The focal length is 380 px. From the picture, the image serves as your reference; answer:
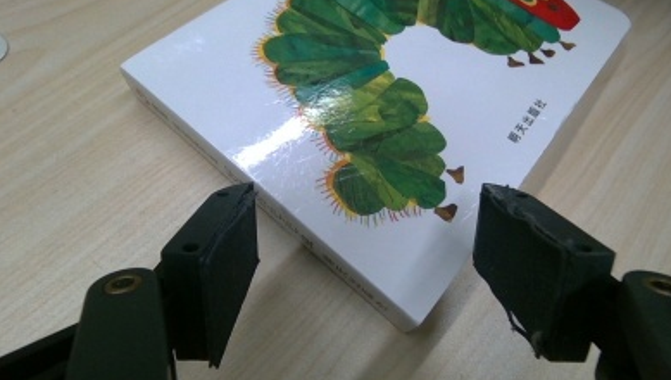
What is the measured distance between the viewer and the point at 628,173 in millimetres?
146

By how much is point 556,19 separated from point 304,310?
160 millimetres

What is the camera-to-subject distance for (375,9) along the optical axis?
0.504ft

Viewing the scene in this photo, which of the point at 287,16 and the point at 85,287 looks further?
the point at 287,16

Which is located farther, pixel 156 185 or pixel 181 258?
pixel 156 185

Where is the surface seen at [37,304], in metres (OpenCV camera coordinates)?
(-0.087, 0.033, 0.108)

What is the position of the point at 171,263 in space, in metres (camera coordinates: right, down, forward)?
(-0.028, 0.013, 0.065)

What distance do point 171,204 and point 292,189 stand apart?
4.3cm

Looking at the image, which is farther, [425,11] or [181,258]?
[425,11]

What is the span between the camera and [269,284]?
0.12 metres

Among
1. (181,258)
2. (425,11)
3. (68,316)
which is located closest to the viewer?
(181,258)

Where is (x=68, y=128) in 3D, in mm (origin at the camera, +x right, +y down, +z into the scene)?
(-97, -22, 136)

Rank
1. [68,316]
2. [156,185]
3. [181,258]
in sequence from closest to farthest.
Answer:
[181,258] < [68,316] < [156,185]

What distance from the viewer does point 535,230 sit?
0.07 metres

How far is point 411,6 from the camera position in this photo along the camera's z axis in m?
0.16

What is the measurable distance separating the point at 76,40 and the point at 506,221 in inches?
6.95

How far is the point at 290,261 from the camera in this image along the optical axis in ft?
0.39

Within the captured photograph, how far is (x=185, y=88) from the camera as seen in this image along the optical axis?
0.13 metres

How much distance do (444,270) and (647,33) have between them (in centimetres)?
17.6

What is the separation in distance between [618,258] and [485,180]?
5.6 centimetres

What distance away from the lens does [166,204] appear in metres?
0.12

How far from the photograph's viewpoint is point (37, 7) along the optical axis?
162mm

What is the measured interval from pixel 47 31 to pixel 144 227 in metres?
0.10
